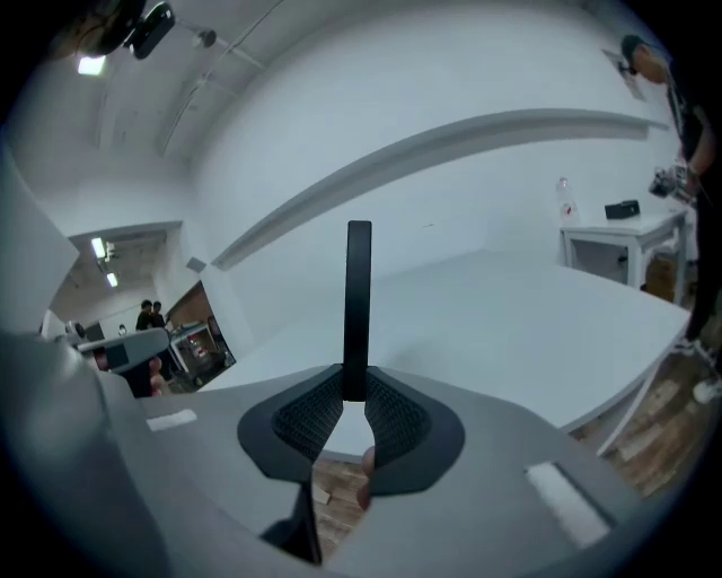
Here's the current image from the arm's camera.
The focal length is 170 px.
- How much distance separates the camera from the spot at x=387, y=138 (inches)? No need to be exact. Say it as you would aloud.
- Thirty inches.
- Is the spot at x=247, y=181 farther from the camera than the spot at x=399, y=168, or is it the other way around?
- The spot at x=247, y=181.
- What's the spatial distance between the spot at x=432, y=254 and the spot at x=247, y=181 (inches)? No need to be exact. Say it as you would aloud.
- Sixty inches.
- Find the distance between the spot at x=494, y=317 and the spot at x=403, y=307. Use inches. No need to be exact. Say it as you would aloud.
- Ten inches.
- i need the depth for the spot at x=449, y=303
Use inches. No need to be exact. Say it as you would aloud.
- Sixteen inches.
